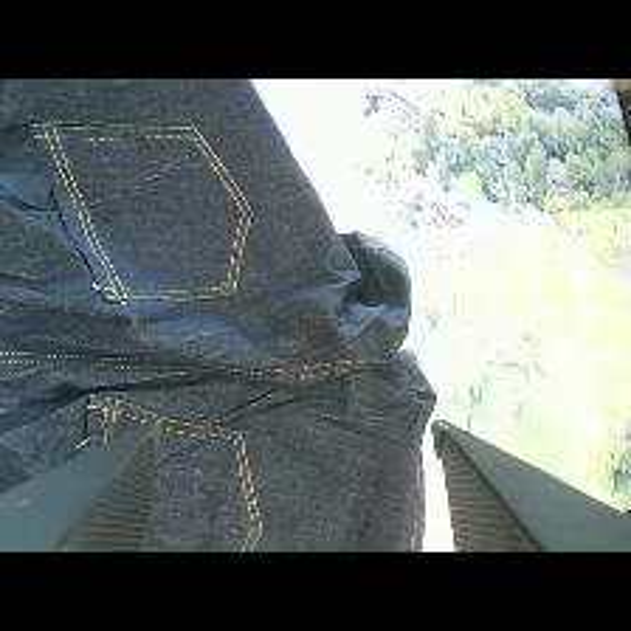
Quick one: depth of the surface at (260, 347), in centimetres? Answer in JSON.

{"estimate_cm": 46.0}

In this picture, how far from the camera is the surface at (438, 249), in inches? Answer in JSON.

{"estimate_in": 24.1}

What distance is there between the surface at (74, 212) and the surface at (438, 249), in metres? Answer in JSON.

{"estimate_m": 0.331}

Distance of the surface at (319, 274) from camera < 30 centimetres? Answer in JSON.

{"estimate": false}

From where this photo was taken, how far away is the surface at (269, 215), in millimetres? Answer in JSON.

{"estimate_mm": 487}

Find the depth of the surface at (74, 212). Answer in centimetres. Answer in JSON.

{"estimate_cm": 41.1}

